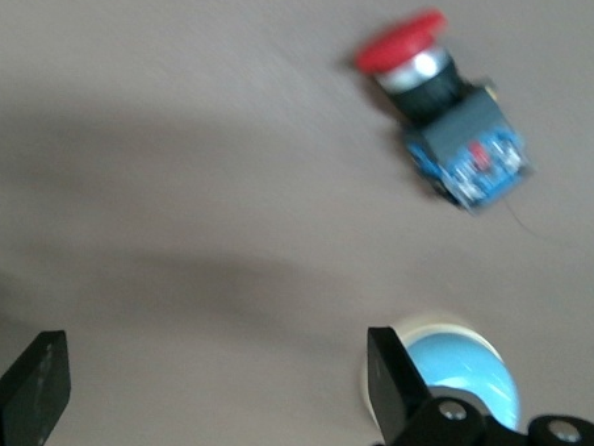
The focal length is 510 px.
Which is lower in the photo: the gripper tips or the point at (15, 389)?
the point at (15, 389)
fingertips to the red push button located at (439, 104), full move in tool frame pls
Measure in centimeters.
right 9, then up 7, then forward 5
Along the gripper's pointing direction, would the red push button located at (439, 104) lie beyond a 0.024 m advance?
yep
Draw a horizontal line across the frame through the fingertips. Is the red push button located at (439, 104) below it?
nope
